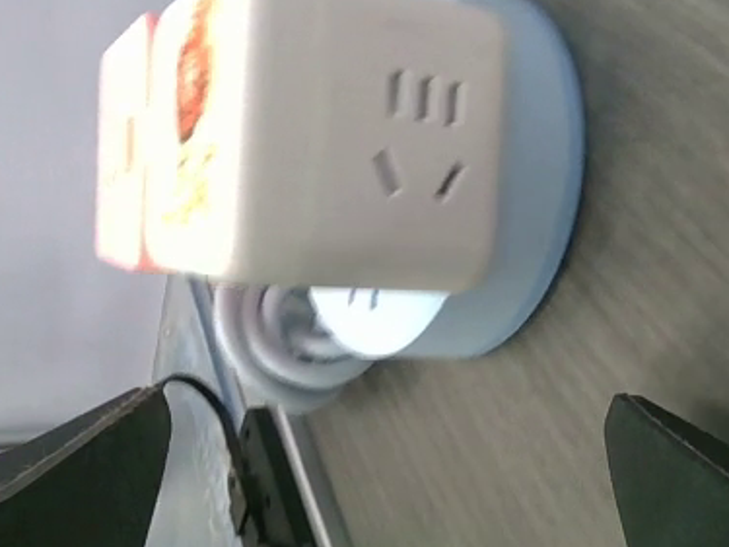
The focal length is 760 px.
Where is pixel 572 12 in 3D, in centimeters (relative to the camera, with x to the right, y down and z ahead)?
(4.8, -5.9, 17.5)

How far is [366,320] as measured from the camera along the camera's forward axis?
0.200 m

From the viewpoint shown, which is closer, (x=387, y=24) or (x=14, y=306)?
(x=387, y=24)

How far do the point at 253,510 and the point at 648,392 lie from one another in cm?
24.6

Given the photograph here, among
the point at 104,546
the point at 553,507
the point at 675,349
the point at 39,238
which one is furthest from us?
the point at 39,238

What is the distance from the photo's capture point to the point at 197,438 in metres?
0.492

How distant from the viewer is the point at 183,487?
542mm

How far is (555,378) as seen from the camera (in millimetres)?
179

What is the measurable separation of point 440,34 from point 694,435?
0.083 meters

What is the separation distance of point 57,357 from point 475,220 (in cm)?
50.0

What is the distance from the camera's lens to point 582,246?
0.171 m

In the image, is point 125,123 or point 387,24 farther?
point 125,123

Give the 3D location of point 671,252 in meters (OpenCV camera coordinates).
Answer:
(0.061, -0.004, 0.148)

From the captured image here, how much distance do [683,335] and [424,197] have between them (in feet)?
0.186

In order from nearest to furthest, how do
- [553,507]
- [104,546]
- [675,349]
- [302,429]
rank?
[104,546]
[675,349]
[553,507]
[302,429]

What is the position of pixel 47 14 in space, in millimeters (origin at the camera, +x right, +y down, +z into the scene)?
(-166, -135, 413)

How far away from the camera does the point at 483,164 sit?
0.487 ft

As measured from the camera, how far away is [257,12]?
12.6 centimetres

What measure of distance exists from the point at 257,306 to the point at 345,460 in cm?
8.4

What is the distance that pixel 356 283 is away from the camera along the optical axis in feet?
0.482

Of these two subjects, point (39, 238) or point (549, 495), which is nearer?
point (549, 495)

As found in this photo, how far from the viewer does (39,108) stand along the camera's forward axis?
44.6 centimetres

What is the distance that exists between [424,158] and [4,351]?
49.9 centimetres
